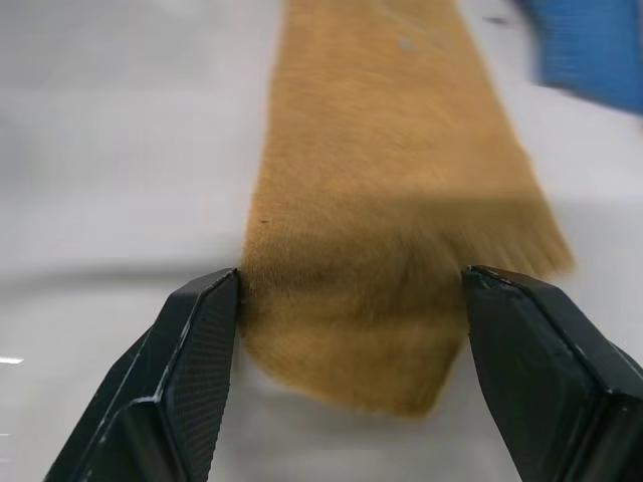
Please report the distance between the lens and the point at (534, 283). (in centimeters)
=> Approximately 7.8 cm
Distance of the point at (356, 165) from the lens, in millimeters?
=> Approximately 108 mm
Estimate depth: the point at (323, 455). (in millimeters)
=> Approximately 86 mm
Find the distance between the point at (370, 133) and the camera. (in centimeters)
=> Approximately 11.2 cm
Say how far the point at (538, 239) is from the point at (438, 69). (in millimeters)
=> Approximately 61 mm
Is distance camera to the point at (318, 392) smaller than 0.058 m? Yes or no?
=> No
